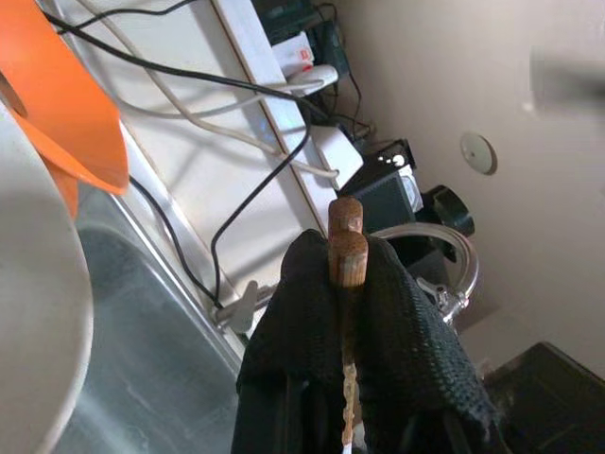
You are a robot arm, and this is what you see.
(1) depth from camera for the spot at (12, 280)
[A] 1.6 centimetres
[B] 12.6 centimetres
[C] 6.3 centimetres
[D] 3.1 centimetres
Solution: B
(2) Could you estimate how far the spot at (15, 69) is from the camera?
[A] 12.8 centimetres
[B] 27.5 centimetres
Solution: B
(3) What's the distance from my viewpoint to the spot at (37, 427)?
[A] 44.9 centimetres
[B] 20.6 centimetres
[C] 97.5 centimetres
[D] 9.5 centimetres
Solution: D
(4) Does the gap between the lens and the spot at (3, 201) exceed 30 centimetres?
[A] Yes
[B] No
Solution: B
